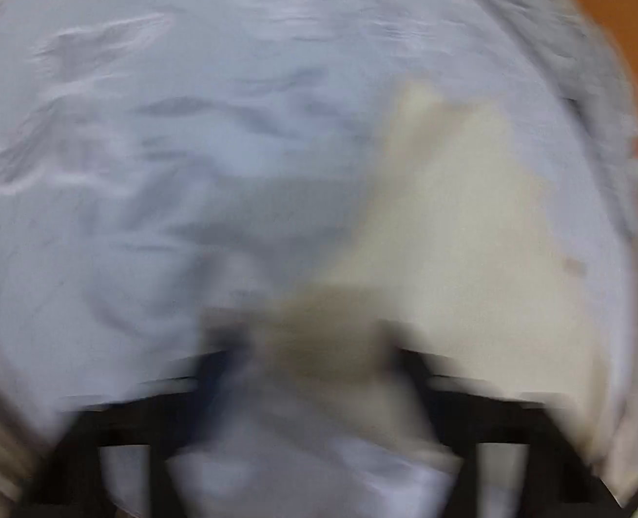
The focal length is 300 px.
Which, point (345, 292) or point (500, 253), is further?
point (500, 253)

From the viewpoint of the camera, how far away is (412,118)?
0.189 m

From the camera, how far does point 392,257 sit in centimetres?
15.6

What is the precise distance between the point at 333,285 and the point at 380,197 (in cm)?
5.7

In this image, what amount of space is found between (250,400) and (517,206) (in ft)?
0.891

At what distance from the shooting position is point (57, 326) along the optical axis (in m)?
0.084

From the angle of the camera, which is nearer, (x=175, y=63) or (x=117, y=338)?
(x=117, y=338)

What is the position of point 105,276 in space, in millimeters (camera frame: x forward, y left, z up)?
(97, 84, -8)

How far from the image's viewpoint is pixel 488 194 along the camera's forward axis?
0.701ft

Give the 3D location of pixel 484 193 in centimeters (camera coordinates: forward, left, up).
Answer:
(21.1, -13.3, 5.1)

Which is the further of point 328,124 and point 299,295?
point 328,124

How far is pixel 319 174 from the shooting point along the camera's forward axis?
0.146 meters

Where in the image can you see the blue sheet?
[116,151]

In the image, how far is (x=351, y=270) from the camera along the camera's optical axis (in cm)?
14.4

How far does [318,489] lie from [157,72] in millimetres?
226

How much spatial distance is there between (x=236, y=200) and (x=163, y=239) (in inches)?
1.41

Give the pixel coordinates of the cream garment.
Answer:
[458, 235]

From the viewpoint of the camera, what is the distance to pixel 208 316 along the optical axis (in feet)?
0.370

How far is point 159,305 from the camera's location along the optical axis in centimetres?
10.5
